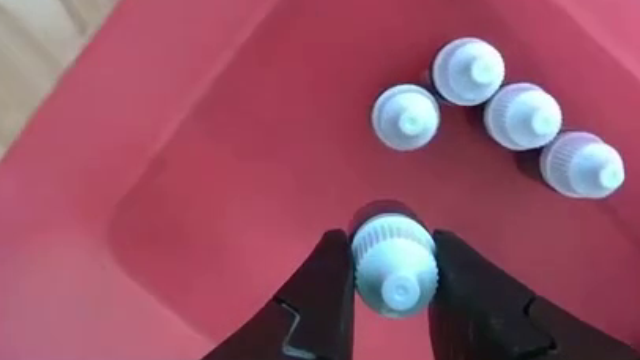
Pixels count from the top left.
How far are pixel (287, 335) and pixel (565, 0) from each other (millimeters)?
about 147 mm
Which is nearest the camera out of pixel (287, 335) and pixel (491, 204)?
pixel (287, 335)
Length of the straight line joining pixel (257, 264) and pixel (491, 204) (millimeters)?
about 84 mm
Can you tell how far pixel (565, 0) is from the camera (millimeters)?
about 159 mm
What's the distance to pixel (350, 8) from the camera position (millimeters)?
about 166 mm
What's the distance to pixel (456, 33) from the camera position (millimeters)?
about 164 mm
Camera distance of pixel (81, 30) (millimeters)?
about 176 mm
